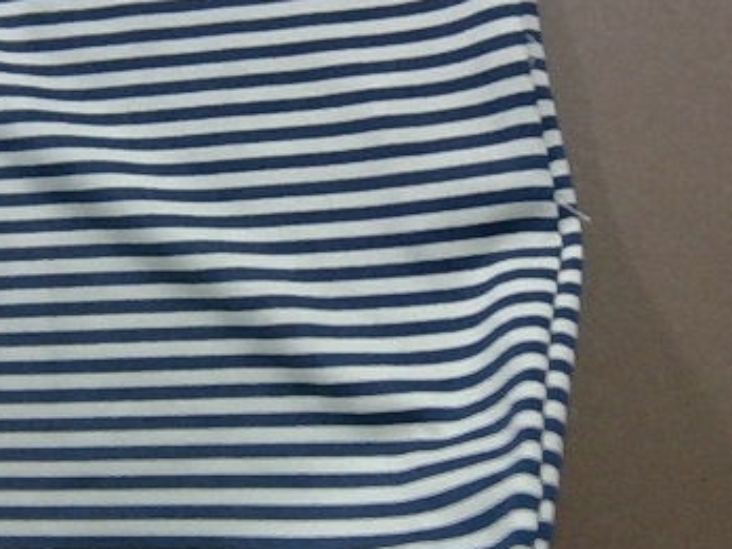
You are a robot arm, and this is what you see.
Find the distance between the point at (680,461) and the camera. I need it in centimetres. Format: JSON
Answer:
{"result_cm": 19.9}
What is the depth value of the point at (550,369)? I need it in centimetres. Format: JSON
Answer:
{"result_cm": 19.7}
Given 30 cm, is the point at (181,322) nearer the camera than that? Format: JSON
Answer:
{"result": true}
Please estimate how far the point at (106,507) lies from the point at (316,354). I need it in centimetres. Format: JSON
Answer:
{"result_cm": 5.6}
